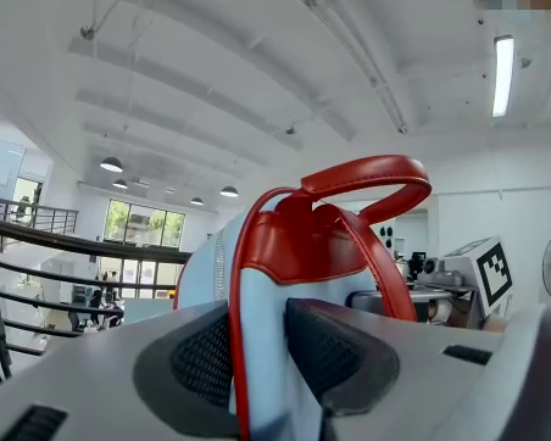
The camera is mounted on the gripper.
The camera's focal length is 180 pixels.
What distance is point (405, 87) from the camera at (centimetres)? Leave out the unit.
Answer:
100.1
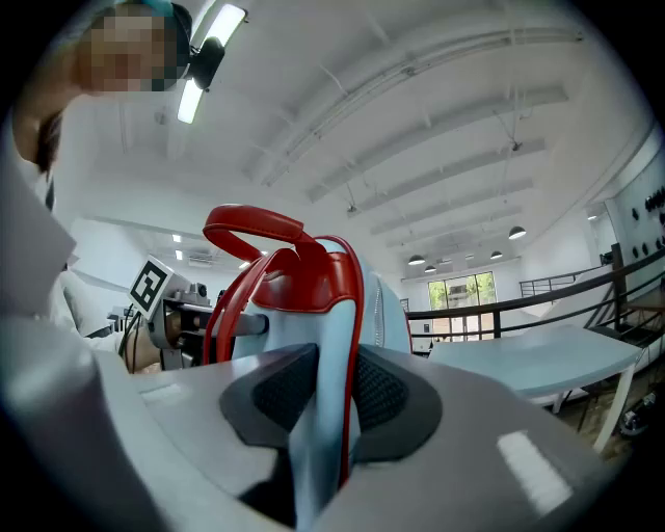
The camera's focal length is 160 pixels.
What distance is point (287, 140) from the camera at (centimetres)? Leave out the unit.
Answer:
93.3
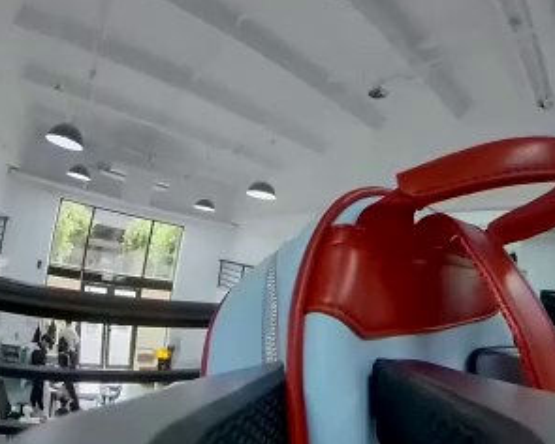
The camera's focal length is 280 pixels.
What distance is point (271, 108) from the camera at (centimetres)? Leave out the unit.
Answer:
242.8
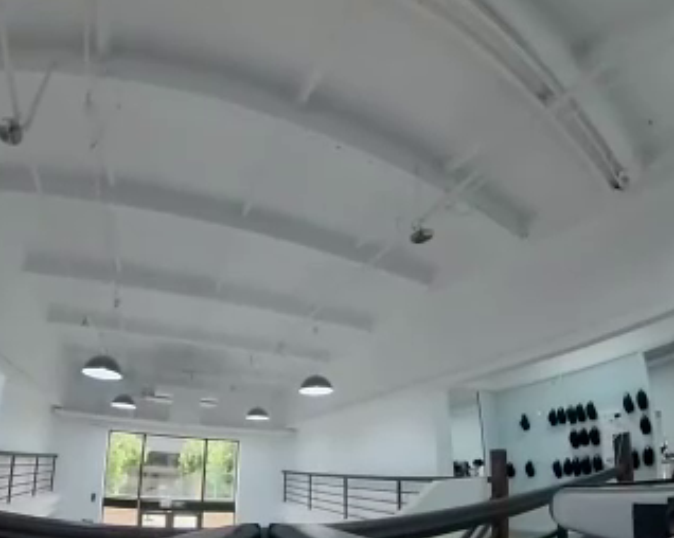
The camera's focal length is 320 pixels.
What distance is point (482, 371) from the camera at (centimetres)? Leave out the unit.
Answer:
201.9
